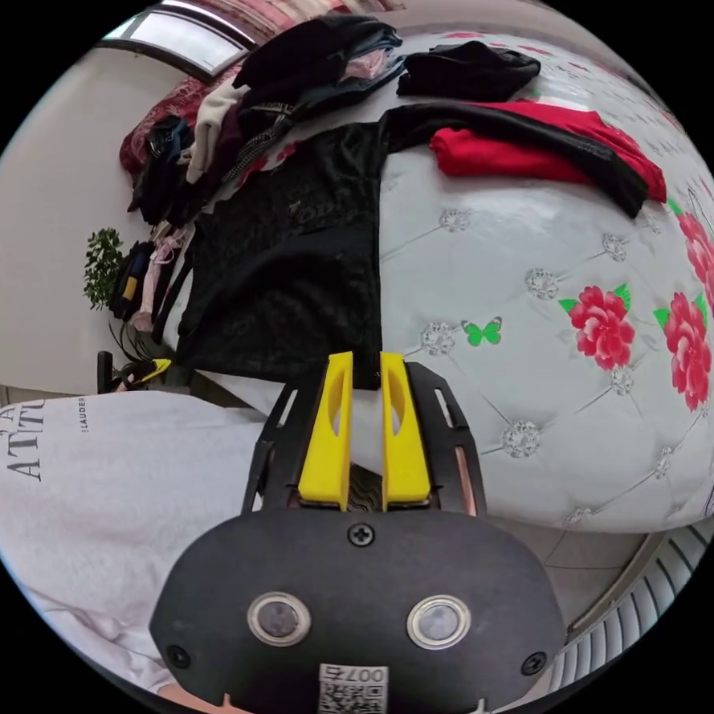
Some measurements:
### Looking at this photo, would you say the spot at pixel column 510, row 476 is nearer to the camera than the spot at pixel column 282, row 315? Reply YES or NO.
YES

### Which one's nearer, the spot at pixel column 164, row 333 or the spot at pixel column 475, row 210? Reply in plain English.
The spot at pixel column 475, row 210, by the look of it.

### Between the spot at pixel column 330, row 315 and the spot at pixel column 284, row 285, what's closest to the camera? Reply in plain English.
That's the spot at pixel column 330, row 315.

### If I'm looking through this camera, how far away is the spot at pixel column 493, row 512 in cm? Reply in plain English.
16.6 cm, roughly.

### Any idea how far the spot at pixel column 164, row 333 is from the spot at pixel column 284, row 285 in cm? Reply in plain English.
I get 63.4 cm.

